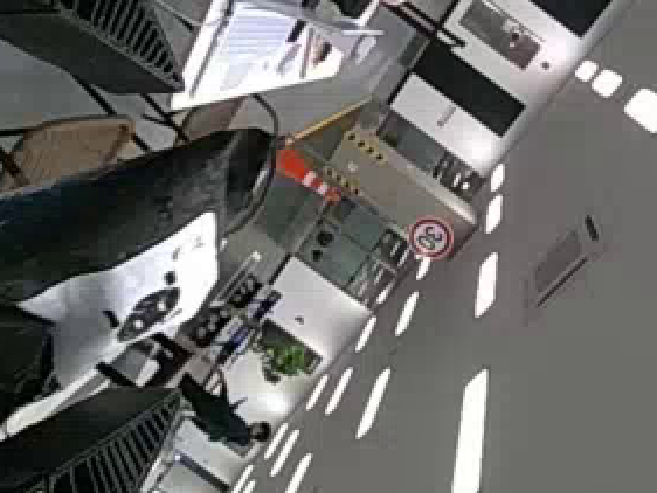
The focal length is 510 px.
the point at <510, 24> camera range: 8.9 m.
the point at <522, 370> camera range: 3.6 m.
the point at <365, 122> camera range: 9.3 m.
